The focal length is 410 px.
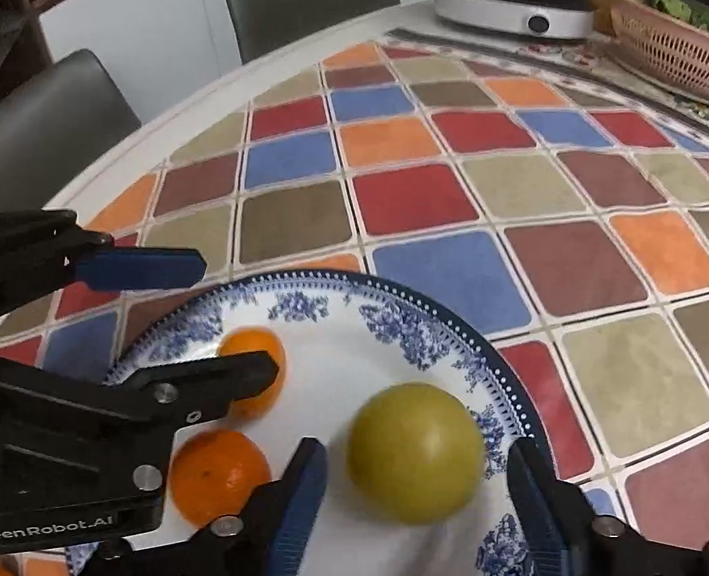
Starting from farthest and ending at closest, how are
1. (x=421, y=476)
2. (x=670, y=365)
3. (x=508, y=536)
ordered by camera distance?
(x=670, y=365) → (x=508, y=536) → (x=421, y=476)

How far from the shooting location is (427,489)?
96 mm

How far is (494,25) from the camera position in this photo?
0.451 metres

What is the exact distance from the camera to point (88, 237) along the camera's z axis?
0.460ft

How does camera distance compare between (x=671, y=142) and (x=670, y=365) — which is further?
(x=671, y=142)

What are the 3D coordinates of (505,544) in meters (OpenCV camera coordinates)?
(0.050, 0.089, 0.117)

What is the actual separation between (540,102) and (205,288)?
1.075 ft

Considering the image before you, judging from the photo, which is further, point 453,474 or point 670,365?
point 670,365

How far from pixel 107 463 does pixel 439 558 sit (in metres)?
0.114

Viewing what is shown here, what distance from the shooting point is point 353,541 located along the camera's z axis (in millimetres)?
133

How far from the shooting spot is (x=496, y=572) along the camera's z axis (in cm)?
11.1

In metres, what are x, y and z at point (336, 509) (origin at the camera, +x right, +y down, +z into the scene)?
(-0.009, 0.083, 0.142)

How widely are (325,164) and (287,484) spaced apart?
24.4 centimetres

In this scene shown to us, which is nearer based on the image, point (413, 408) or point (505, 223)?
point (413, 408)

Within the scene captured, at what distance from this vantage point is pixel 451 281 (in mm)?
208

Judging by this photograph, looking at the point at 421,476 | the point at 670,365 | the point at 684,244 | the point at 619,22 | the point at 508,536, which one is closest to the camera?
the point at 421,476

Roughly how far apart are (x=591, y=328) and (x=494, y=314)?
0.050 m

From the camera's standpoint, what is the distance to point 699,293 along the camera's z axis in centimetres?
18.3

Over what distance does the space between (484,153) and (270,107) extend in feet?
0.702

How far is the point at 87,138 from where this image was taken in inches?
24.12

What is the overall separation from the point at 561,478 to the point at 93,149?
2.698ft

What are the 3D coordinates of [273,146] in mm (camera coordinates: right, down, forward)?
(-67, -114, 320)

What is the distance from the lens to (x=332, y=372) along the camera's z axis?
0.587ft
